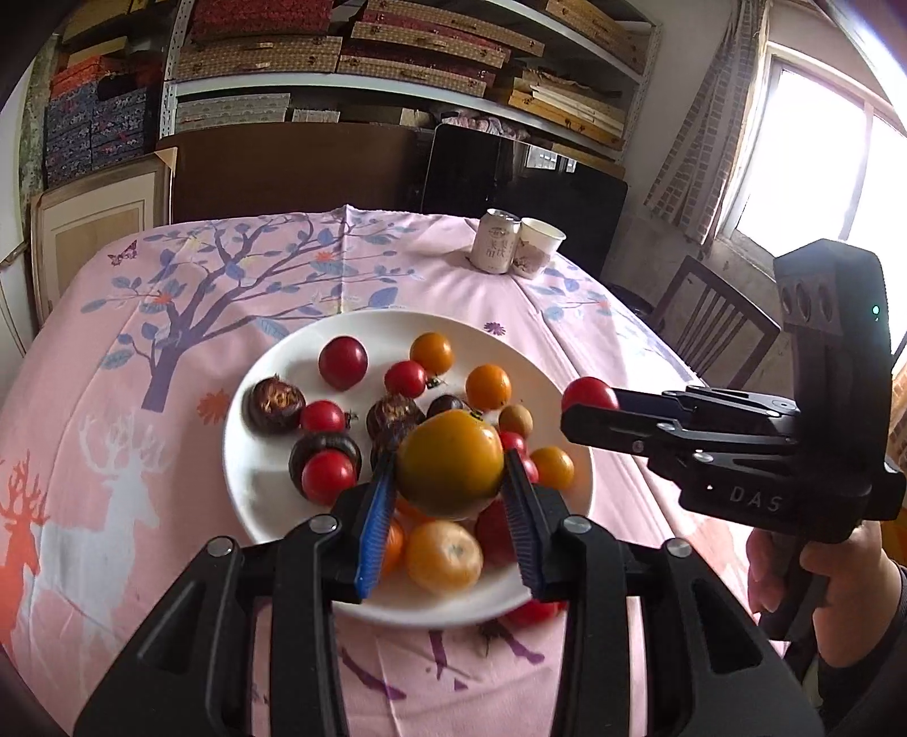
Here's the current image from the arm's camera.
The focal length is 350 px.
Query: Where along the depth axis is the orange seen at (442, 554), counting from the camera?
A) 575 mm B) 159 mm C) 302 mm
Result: B
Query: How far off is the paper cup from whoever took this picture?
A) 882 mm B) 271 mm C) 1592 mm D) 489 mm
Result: D
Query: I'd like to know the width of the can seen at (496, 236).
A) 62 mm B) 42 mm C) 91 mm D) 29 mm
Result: A
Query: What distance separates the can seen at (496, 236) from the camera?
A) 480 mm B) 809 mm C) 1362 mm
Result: A
